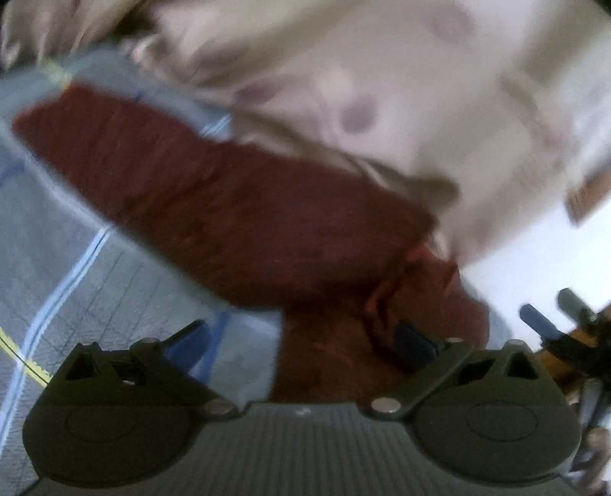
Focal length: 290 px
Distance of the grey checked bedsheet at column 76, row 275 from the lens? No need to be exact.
13 cm

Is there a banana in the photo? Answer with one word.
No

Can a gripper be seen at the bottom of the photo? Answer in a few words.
Yes, a gripper is visible.

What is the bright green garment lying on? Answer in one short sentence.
The garment is dark red, not bright green, and it lies on a grey checked sheet.

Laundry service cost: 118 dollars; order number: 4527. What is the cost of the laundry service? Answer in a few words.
118 dollars

